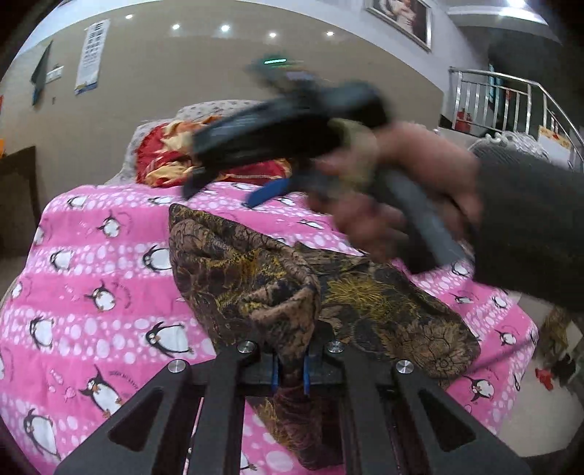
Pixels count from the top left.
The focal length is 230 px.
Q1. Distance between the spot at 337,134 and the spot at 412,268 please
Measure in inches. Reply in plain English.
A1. 3.7 in

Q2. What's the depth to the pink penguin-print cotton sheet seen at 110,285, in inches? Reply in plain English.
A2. Looks like 9.1 in.

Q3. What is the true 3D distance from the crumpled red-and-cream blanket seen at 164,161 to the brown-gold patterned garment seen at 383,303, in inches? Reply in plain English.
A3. I get 26.8 in.

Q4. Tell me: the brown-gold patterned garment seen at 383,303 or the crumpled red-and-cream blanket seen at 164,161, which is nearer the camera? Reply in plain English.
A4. I'd say the brown-gold patterned garment.

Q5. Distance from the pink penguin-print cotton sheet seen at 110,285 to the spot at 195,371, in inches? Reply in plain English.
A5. It's about 10.6 in.

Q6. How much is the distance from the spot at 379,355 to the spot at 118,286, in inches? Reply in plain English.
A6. roughly 13.6 in

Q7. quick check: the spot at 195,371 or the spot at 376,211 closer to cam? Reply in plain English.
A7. The spot at 195,371, it seems.

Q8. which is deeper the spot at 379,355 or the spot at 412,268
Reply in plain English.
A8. The spot at 379,355 is the farther one.

